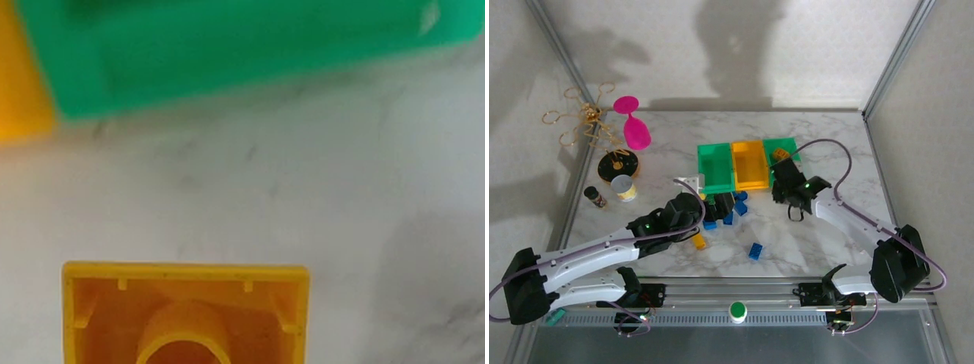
<question>What is the distance between the camera and the orange-yellow brick at pixel (185, 322)?</question>
<answer>8.0cm</answer>
<question>What's the distance from my viewpoint to pixel (124, 206)?</question>
<answer>20.4cm</answer>
<question>Distance of pixel (143, 311) from camera < 4cm? Reply YES or NO.</question>
<answer>NO</answer>
<question>Please report the distance between the lens and pixel (335, 226).</question>
<answer>20.5cm</answer>
<question>How far does the camera sit from pixel (193, 149)?</question>
<answer>20.6cm</answer>
<question>Please compute the straight-line distance between the orange-yellow brick at pixel (185, 322) and pixel (444, 341).</question>
<answer>14.5cm</answer>
<question>What is the true 3D distance from pixel (335, 226) to pixel (124, 206)?</question>
<answer>6.9cm</answer>
<question>Judging by depth only, is pixel (234, 33) nearer to the viewer than pixel (473, 303)? Reply YES or NO.</question>
<answer>YES</answer>
